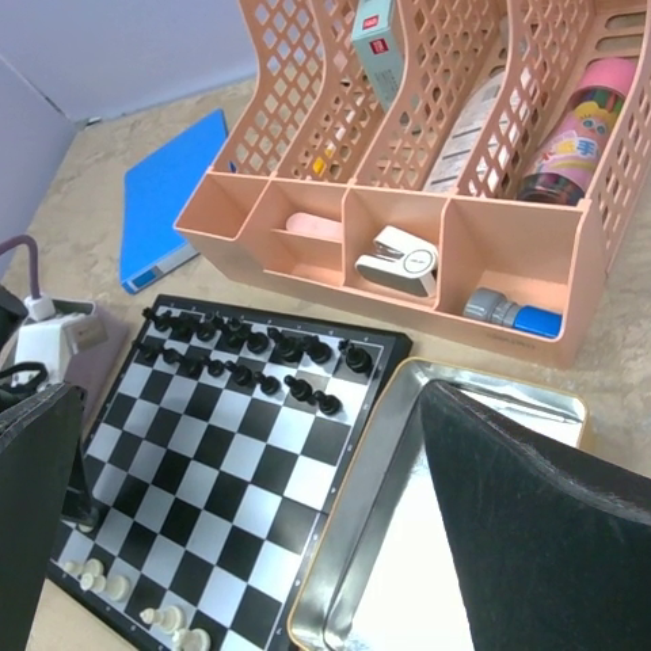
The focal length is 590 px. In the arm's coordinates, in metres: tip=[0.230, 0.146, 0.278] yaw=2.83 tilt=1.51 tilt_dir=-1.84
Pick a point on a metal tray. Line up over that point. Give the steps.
Metal tray: pixel (377, 600)
Going straight down, the gripper lands at: (502, 581)
Error right in the picture ≈ -0.077 m
Error up in the picture ≈ -0.003 m
Picture right, in the arm's axes = (cos(yaw), sin(yaw)) = (cos(2.83), sin(2.83)) = (-0.952, 0.307)
Picture up, in the arm's axes = (-sin(yaw), cos(yaw)) = (-0.307, -0.952)
Move = error right × picture right + error up × picture up = -0.077 × (-0.952, 0.307) + (-0.003) × (-0.307, -0.952) = (0.074, -0.021) m
Goal = tip + move = (0.230, 0.146) + (0.074, -0.021) = (0.304, 0.125) m
Length of the move = √(0.074² + (-0.021)²) = 0.077 m
Lined up to begin with (within 0.02 m)? 0.077 ≥ 0.02, so no
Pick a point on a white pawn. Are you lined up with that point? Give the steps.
White pawn: pixel (166, 617)
Going straight down, the gripper lands at: (502, 581)
Error right in the picture ≈ -0.232 m
Error up in the picture ≈ -0.002 m
Picture right, in the arm's axes = (cos(yaw), sin(yaw)) = (cos(2.83), sin(2.83)) = (-0.952, 0.307)
Picture up, in the arm's axes = (-sin(yaw), cos(yaw)) = (-0.307, -0.952)
Move = error right × picture right + error up × picture up = -0.232 × (-0.952, 0.307) + (-0.002) × (-0.307, -0.952) = (0.221, -0.069) m
Goal = tip + move = (0.230, 0.146) + (0.221, -0.069) = (0.451, 0.077) m
Length of the move = √(0.221² + (-0.069)²) = 0.232 m
Lined up (within 0.02 m)? 0.232 ≥ 0.02, so no
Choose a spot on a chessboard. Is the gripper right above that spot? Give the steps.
Chessboard: pixel (221, 440)
Going straight down, the gripper lands at: (502, 581)
Error right in the picture ≈ -0.188 m
Error up in the picture ≈ 0.126 m
Picture right, in the arm's axes = (cos(yaw), sin(yaw)) = (cos(2.83), sin(2.83)) = (-0.952, 0.307)
Picture up, in the arm's axes = (-sin(yaw), cos(yaw)) = (-0.307, -0.952)
Move = error right × picture right + error up × picture up = -0.188 × (-0.952, 0.307) + 0.126 × (-0.307, -0.952) = (0.140, -0.178) m
Goal = tip + move = (0.230, 0.146) + (0.140, -0.178) = (0.370, -0.032) m
Length of the move = √(0.140² + (-0.178)²) = 0.226 m
Lined up (within 0.02 m)? 0.226 ≥ 0.02, so no
